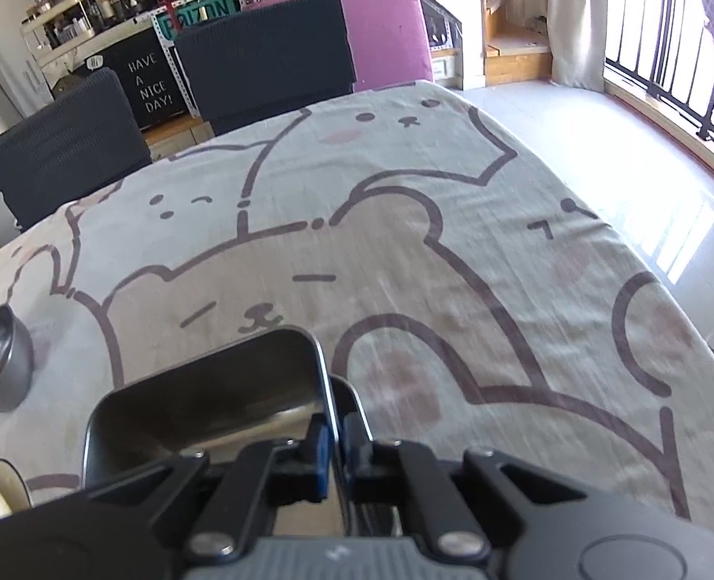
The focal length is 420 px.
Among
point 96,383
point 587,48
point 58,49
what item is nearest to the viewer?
point 96,383

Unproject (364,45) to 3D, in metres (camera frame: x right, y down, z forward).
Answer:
(0.046, -1.066, 1.609)

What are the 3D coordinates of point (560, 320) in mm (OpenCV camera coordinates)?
(148, 19, 278)

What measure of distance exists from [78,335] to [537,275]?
1.357ft

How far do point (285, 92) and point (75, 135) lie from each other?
501mm

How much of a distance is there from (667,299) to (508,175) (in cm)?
19.4

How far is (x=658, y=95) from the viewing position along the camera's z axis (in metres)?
1.787

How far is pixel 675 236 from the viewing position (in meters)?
1.326

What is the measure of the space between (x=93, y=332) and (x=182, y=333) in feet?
0.349

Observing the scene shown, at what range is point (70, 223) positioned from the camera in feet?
1.536

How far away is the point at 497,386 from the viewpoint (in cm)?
25.5

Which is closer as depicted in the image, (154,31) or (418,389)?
(418,389)

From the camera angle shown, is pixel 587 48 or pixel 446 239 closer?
pixel 446 239

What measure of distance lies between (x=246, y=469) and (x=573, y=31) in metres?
2.733

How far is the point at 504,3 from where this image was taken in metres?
2.207

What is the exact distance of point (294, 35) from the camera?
81.2 centimetres

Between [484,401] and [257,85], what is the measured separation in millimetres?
900

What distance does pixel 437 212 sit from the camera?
36.6 cm

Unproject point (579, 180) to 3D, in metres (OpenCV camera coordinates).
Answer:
(0.945, -0.481, 1.564)

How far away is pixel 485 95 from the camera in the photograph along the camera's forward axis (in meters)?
2.095

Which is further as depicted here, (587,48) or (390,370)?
(587,48)

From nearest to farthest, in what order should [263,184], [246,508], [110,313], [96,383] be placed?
[246,508] < [96,383] < [110,313] < [263,184]

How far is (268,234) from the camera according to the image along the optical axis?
38.2 centimetres
